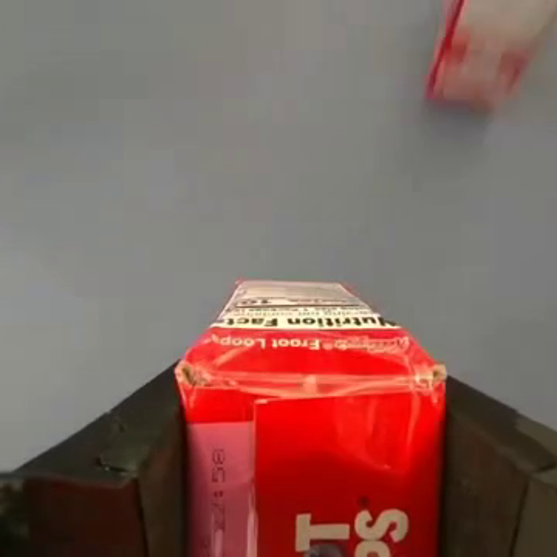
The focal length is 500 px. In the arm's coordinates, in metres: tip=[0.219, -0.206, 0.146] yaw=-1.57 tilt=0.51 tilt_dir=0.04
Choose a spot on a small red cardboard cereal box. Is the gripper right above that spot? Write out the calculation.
Small red cardboard cereal box: at (311, 381)
Going straight down, the gripper lands at: (298, 370)
Gap right in the picture ≈ 0.000 m
Gap up in the picture ≈ -0.001 m
Picture right, in the arm's axes = (cos(yaw), sin(yaw)) = (cos(-1.57), sin(-1.57)) = (0.001, -1.000)
Picture up, in the arm's axes = (-sin(yaw), cos(yaw)) = (1.000, 0.001)
Move = gap right × picture right + gap up × picture up = 0.000 × (0.001, -1.000) + (-0.001) × (1.000, 0.001) = (-0.001, 0.000) m
Target = tip + move = (0.219, -0.206) + (-0.001, 0.000) = (0.218, -0.206) m
Length of the move = √((-0.001)² + 0.000²) = 0.001 m
Lined up (within 0.02 m)? 0.001 < 0.02, so yes
